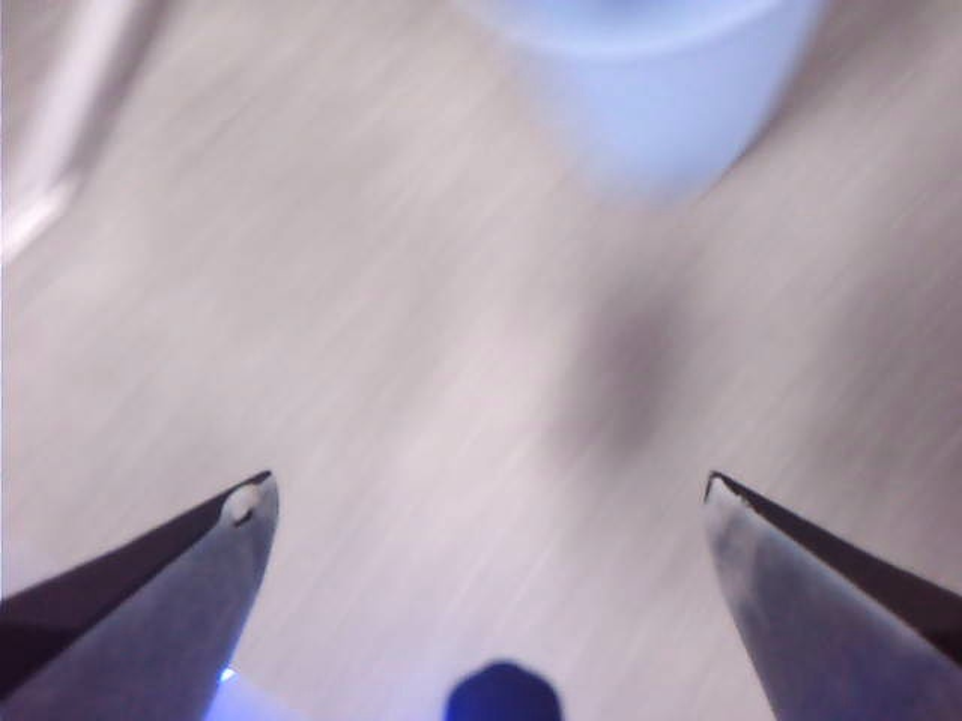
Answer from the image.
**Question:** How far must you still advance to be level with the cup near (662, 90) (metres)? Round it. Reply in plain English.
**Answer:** 0.02 m in the pointing direction.

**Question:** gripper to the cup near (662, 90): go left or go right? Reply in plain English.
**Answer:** Right.

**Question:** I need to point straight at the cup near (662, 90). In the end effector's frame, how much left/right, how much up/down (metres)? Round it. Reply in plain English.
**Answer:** You'd move 0.03 m to the right and 0.07 m up.

